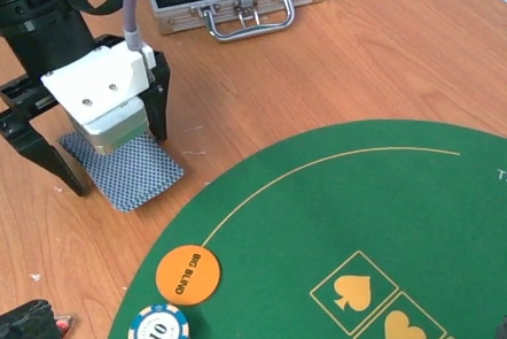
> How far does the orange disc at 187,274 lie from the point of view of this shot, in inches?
About 13.6 inches from the camera.
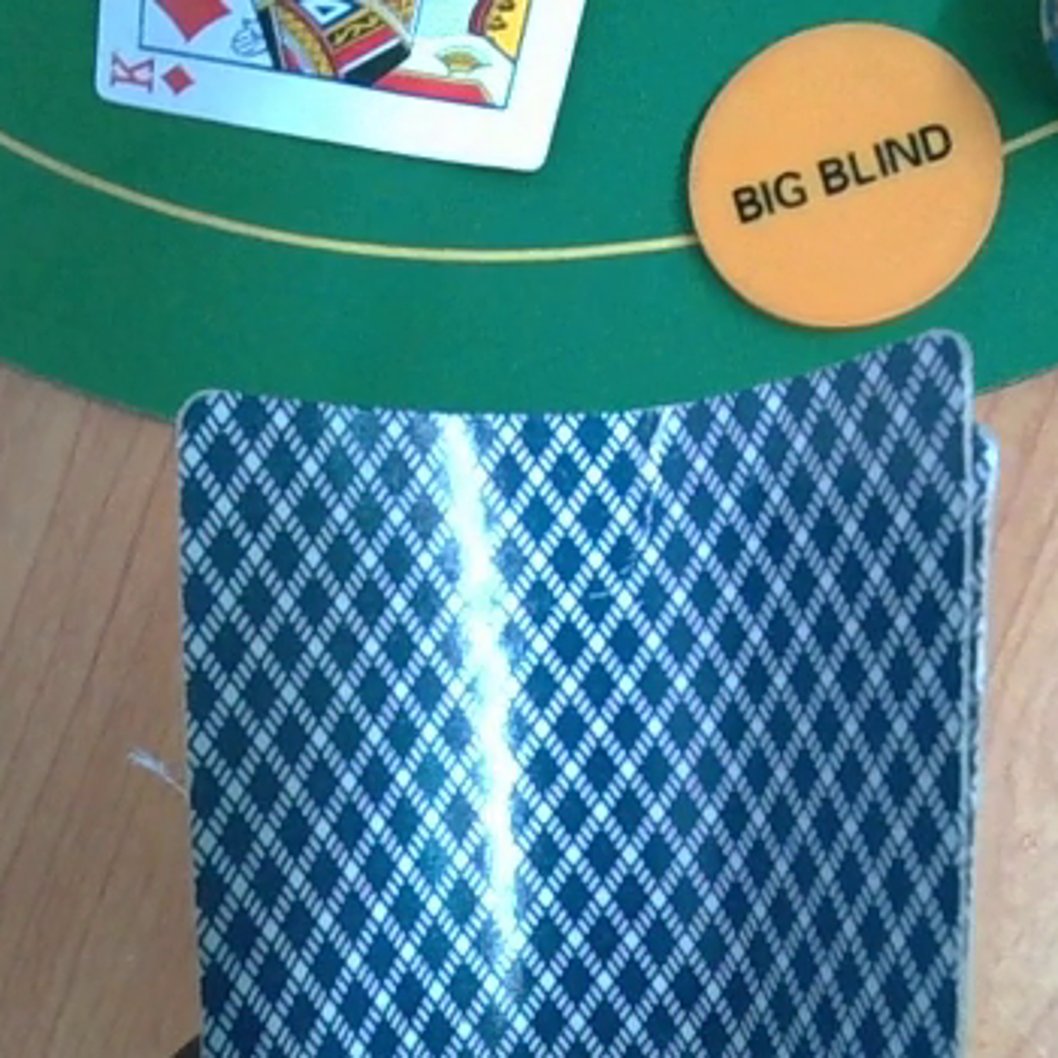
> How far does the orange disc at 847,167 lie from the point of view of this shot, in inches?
About 7.4 inches from the camera.
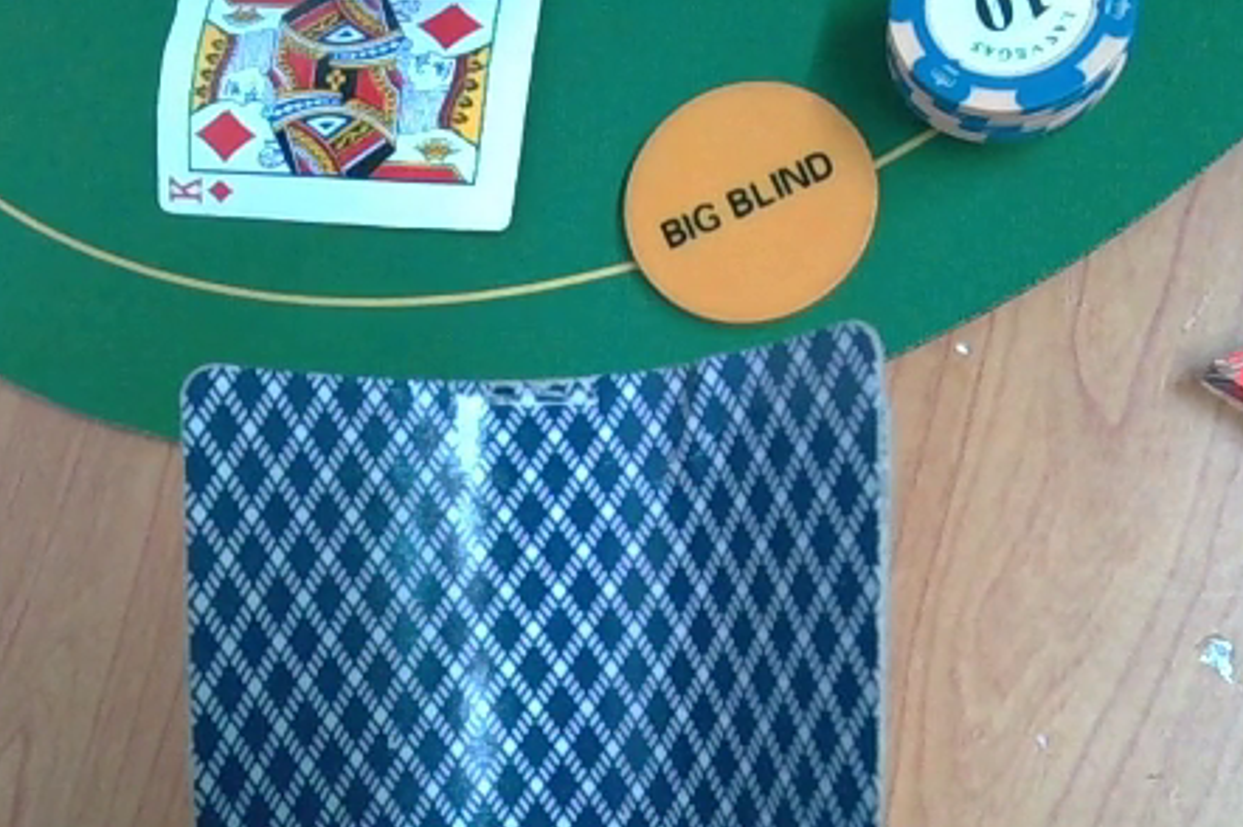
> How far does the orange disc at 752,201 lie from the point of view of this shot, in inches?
About 8.5 inches from the camera.
